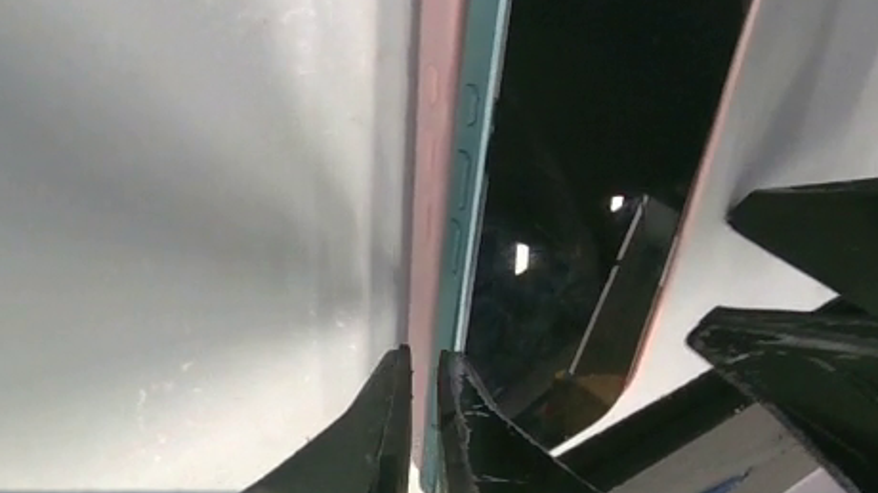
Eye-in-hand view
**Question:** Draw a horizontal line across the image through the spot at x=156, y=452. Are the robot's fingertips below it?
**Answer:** No.

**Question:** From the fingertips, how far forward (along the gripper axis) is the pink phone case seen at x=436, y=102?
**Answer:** 2.7 centimeters.

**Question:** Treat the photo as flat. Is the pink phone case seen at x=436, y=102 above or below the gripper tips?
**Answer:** Above.

